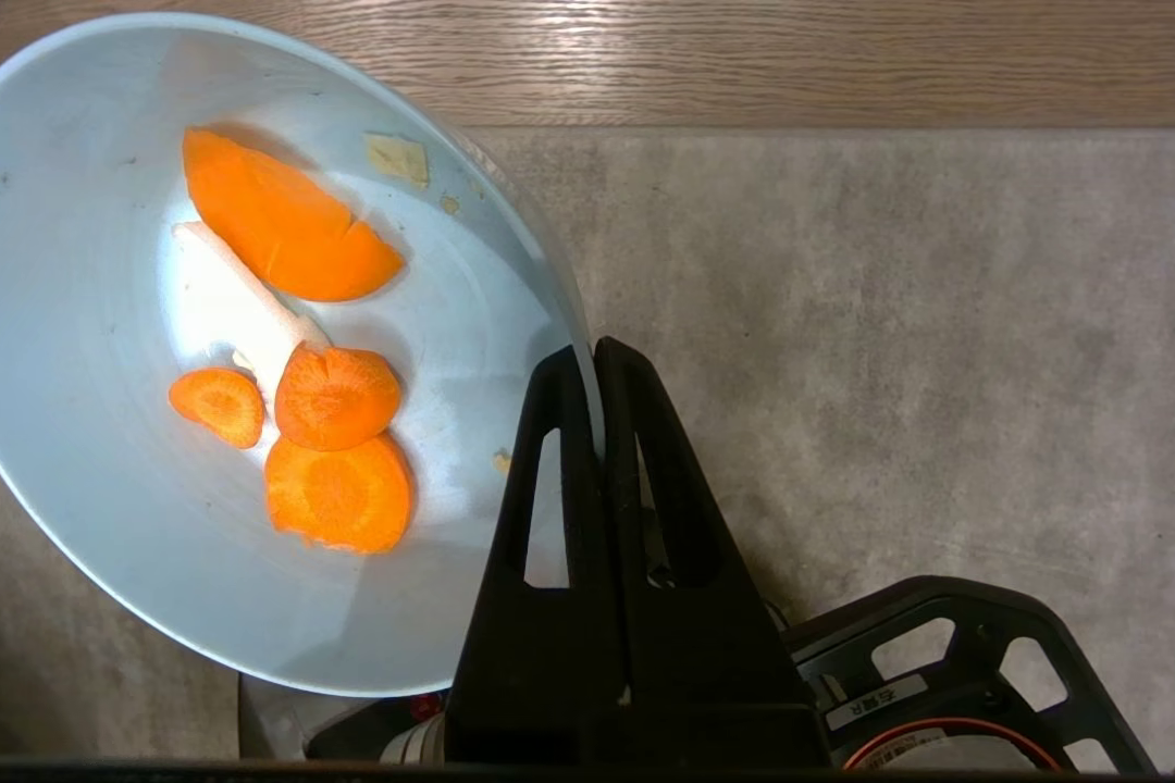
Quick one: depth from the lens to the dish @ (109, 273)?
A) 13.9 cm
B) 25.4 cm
A) 13.9 cm
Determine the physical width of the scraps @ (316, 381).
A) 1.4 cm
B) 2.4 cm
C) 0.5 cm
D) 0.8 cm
B) 2.4 cm
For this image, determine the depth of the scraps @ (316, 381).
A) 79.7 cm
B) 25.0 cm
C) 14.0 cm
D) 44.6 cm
C) 14.0 cm
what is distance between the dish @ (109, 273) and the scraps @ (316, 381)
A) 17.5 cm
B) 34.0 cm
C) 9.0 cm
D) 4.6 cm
D) 4.6 cm
